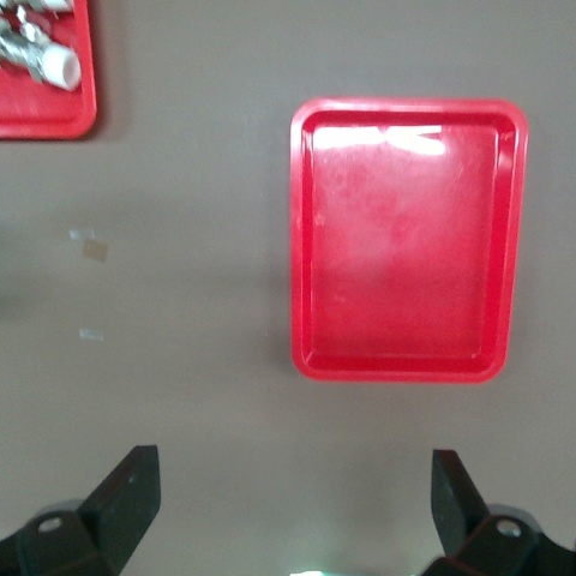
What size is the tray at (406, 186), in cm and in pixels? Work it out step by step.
Real size ~ 32.7 cm
Opposite edges: (406, 380), (409, 99)
Size in the image = sqrt((409 - 406)**2 + (380 - 99)**2) = 281 px
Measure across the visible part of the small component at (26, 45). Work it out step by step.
Real size ~ 4.9 cm
Opposite edges: (19, 67), (34, 24)
Size in the image = sqrt((34 - 19)**2 + (67 - 24)**2) = 46 px
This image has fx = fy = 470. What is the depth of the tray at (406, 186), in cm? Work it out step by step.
Distance from the camera = focal length * real size / size in the image = 470 * 32.7 / 281 = 54.7 cm
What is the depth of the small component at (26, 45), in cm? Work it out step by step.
Distance from the camera = focal length * real size / size in the image = 470 * 4.9 / 46 = 50.1 cm
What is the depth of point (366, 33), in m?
0.517
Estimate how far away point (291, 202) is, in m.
0.532
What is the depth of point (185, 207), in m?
0.566
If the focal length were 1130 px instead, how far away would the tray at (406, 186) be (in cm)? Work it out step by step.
Distance from the camera = focal length * real size / size in the image = 1130 * 32.7 / 281 = 131.5 cm
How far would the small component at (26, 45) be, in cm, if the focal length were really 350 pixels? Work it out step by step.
Distance from the camera = focal length * real size / size in the image = 350 * 4.9 / 46 = 37.3 cm
